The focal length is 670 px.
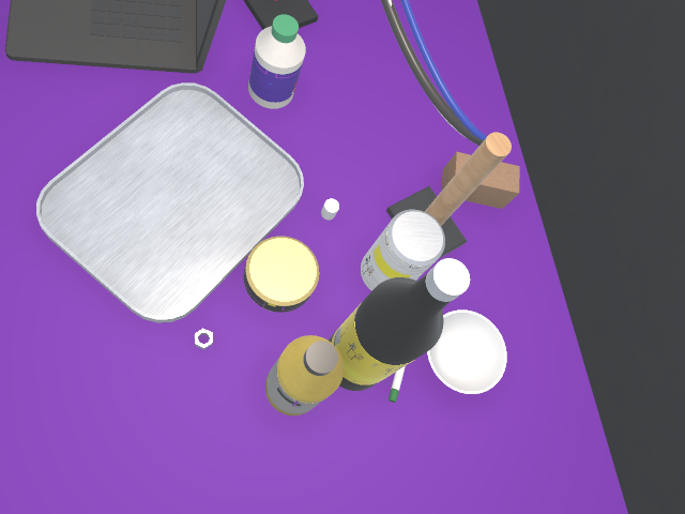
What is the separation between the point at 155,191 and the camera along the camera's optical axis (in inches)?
31.43

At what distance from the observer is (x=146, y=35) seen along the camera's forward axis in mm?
857

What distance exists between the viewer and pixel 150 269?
76.4 cm

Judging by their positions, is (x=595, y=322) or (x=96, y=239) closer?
(x=96, y=239)

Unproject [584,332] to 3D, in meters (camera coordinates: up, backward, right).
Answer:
(-0.133, -1.183, 0.427)

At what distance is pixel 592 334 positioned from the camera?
116.3 cm

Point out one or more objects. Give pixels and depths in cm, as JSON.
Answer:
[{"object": "bowl", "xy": [469, 352], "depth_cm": 81.8}, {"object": "tray", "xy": [170, 201], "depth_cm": 79.8}, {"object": "can", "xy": [404, 248], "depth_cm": 71.3}]

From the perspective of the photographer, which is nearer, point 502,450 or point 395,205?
point 502,450

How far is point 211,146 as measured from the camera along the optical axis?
83.6cm

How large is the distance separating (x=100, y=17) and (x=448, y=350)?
0.60m

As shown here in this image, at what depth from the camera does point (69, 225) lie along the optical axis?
760 millimetres

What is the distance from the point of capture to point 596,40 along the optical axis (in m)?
1.08

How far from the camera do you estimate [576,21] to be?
1.13 metres

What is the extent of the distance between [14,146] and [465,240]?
55.4cm

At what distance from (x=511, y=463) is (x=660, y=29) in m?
0.64

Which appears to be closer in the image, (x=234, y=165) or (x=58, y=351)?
(x=58, y=351)

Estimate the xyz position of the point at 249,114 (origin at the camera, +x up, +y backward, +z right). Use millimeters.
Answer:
(185, -868, -120)

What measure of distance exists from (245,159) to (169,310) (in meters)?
0.21
